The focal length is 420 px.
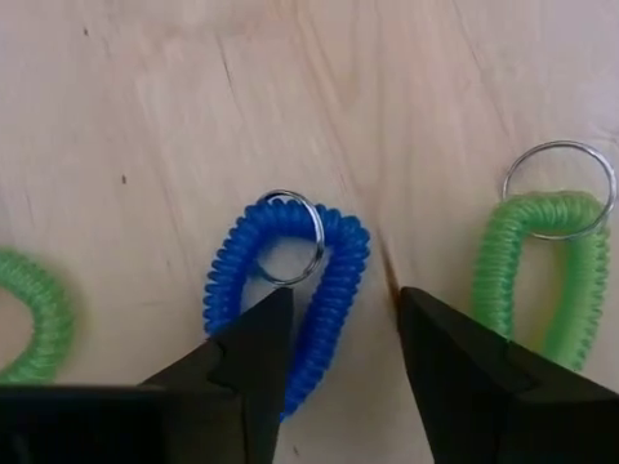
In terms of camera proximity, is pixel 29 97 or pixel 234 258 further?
pixel 29 97

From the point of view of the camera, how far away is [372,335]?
0.356 feet

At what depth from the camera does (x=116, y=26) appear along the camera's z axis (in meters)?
0.123

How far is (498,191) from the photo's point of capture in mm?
114

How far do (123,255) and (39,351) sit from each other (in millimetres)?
35

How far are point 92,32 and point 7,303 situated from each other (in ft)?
0.275

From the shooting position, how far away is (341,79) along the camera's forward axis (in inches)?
4.69

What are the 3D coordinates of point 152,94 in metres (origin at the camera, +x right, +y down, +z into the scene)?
(-0.045, -0.040, 0.121)

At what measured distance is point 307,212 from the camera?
10.2 cm

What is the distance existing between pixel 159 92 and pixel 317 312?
0.256 feet

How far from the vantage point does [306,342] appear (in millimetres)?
101

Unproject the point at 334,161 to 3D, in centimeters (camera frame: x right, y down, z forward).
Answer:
(0.7, -2.0, 11.7)

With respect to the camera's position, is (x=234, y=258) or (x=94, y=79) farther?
(x=94, y=79)

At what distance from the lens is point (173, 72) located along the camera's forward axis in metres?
0.122

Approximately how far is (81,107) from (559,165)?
0.137m

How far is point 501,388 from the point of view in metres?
0.061

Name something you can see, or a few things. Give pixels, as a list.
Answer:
- blue coil ring [333,299]
- green coil ring [543,273]
